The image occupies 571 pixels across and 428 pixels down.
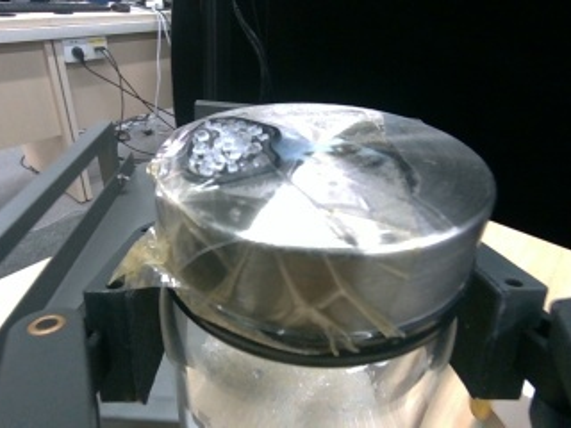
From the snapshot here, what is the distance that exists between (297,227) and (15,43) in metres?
1.746

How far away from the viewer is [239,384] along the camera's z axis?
0.216 ft

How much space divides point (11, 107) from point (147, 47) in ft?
2.273

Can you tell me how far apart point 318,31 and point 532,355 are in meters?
1.145

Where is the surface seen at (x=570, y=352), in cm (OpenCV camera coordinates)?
(4.1, 2.0, 5.7)

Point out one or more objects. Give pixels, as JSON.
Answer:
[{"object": "metal-lidded glass jar", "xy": [314, 268]}]

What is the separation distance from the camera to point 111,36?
5.466 ft

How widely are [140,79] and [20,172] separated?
2.494ft

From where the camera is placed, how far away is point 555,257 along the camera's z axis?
0.502m

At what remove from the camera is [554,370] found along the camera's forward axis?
0.210 ft

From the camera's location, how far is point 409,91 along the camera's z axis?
96.0cm

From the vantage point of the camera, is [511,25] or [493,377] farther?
[511,25]

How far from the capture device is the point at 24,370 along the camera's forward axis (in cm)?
5.2

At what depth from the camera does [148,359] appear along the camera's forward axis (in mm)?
78

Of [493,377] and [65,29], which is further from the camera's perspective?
[65,29]

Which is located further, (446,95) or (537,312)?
(446,95)

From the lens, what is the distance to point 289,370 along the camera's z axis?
0.061 m

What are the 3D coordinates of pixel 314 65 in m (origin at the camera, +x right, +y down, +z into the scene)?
(0.083, -0.431, 1.126)
